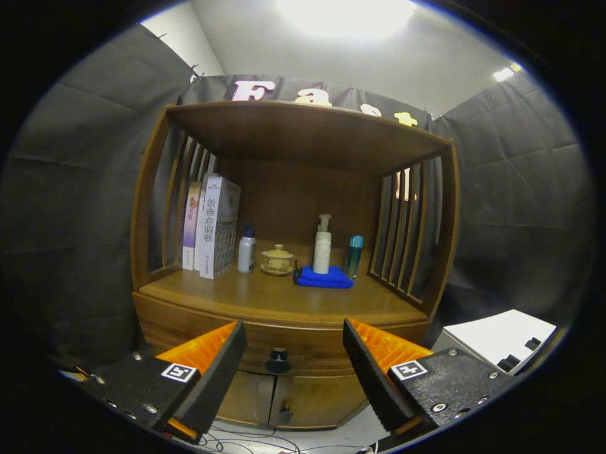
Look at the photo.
Say which is more distant from the camera: the lidded cup at (276, 259) or the bench at (273, 299). Answer in JSON.
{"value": "lidded cup"}
Say the depth of the blue cloth at (324, 278). I need it in centimeters. Answer in JSON.
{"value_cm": 47.3}
How far are the blue cloth at (324, 278) and the lidded cup at (276, 259) from each other, in centimeters? Answer in JSON.
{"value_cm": 12.6}
Estimate, in the real 3D scene, the distance from the spot at pixel (443, 147) to the bench at (273, 299). I need it in centimeters. Answer in JSON.
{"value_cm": 48.3}
What's the distance from my viewpoint to the spot at pixel (152, 287), in centimeters? Answer in JSON.
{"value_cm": 28.7}
Is the spot at pixel (332, 239) more in the foreground than the spot at pixel (468, 216)? Answer in JSON.
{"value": true}
How far back from the lens is the spot at pixel (150, 131), in centimeters? Answer in JSON.
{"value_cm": 73.1}
